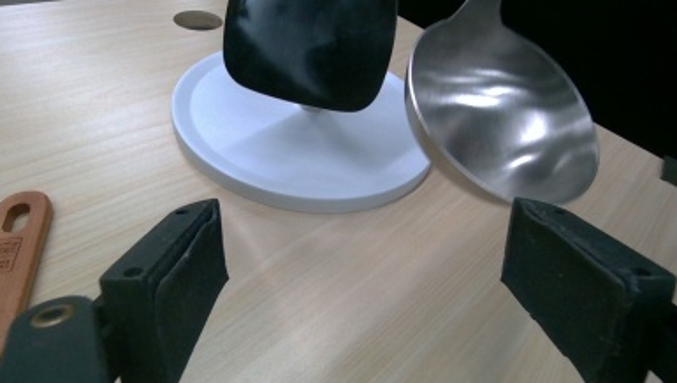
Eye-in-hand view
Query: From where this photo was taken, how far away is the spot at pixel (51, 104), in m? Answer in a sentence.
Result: The spot at pixel (51, 104) lies at roughly 0.258 meters from the camera.
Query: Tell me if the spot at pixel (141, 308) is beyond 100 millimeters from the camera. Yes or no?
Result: no
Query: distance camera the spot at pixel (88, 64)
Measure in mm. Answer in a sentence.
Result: Relative to the camera, the spot at pixel (88, 64) sits at a depth of 300 millimeters.
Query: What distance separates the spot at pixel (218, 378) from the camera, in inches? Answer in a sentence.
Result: The z-distance from the camera to the spot at pixel (218, 378) is 6.3 inches.
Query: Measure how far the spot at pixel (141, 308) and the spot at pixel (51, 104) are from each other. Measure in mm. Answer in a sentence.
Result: Between the spot at pixel (141, 308) and the spot at pixel (51, 104), the distance is 270 millimeters.
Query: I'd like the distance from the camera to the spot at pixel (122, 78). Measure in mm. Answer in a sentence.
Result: Relative to the camera, the spot at pixel (122, 78) sits at a depth of 295 millimeters.
